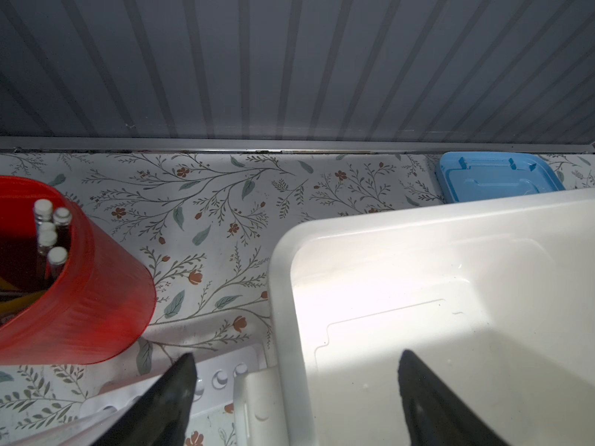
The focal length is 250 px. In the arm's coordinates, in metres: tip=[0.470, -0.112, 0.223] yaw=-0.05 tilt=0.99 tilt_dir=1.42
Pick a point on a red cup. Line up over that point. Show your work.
Red cup: at (55, 289)
Where the gripper would land: (284, 369)
Offset right in the image ~ -0.126 m
Offset up in the image ~ 0.038 m
Image right, in the arm's axes = (cos(yaw), sin(yaw)) = (cos(-0.05), sin(-0.05)) = (0.999, -0.050)
Image up, in the arm's axes = (-sin(yaw), cos(yaw)) = (0.050, 0.999)
Move = offset right * image right + offset up * image up = -0.126 * (0.999, -0.050) + 0.038 * (0.050, 0.999) = (-0.124, 0.044) m
Goal = tip + move = (0.470, -0.112) + (-0.124, 0.044) = (0.346, -0.068) m
Distance to move = sqrt((-0.124)**2 + 0.044**2) = 0.132 m
Lined up before the move (within 0.02 m)? 0.132 >= 0.02, so no
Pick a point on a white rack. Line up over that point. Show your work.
White rack: at (225, 376)
Where the gripper would land: (284, 369)
Offset right in the image ~ -0.039 m
Offset up in the image ~ -0.002 m
Image right, in the arm's axes = (cos(yaw), sin(yaw)) = (cos(-0.05), sin(-0.05)) = (0.999, -0.050)
Image up, in the arm's axes = (-sin(yaw), cos(yaw)) = (0.050, 0.999)
Move = offset right * image right + offset up * image up = -0.039 * (0.999, -0.050) + (-0.002) * (0.050, 0.999) = (-0.039, 0.000) m
Goal = tip + move = (0.470, -0.112) + (-0.039, 0.000) = (0.431, -0.112) m
Distance to move = sqrt((-0.039)**2 + 0.000**2) = 0.039 m
Lined up before the move (within 0.02 m)? 0.039 >= 0.02, so no
